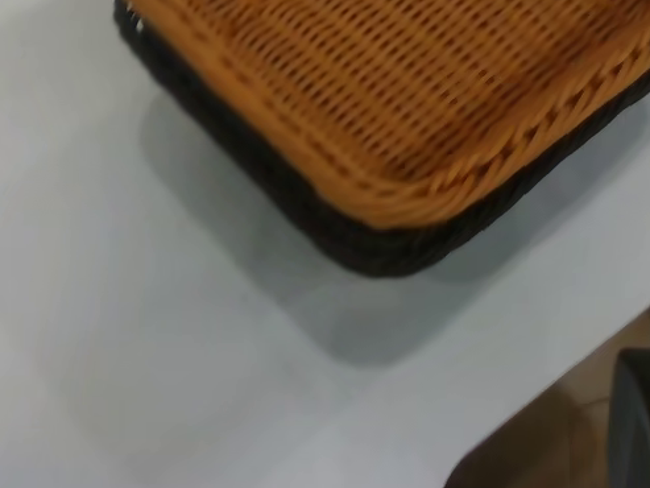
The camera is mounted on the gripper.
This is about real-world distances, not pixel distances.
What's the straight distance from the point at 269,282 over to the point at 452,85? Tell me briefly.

About 0.141 m.

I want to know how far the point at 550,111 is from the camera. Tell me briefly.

Its depth is about 0.304 m.

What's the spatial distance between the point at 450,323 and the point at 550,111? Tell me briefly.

Approximately 0.154 m.

